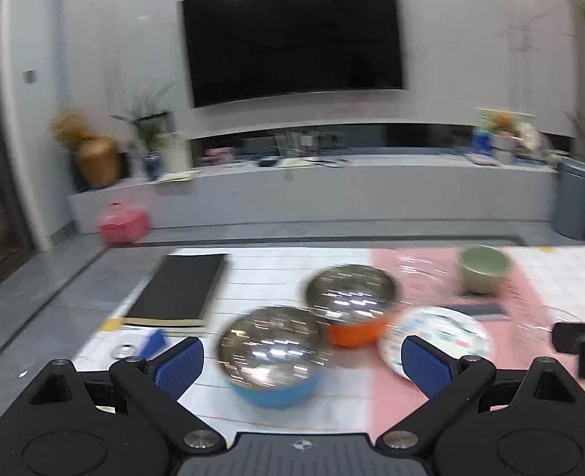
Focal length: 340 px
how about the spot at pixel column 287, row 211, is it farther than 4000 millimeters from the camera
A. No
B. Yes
A. No
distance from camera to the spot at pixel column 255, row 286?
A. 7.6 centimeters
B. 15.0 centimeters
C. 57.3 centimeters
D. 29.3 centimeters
C. 57.3 centimeters
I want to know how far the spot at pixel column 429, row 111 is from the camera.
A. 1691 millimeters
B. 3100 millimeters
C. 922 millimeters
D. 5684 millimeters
A. 1691 millimeters
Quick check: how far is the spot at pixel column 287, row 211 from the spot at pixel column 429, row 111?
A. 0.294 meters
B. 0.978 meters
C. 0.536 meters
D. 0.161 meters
B. 0.978 meters
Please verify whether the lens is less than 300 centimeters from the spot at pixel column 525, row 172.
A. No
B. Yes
B. Yes
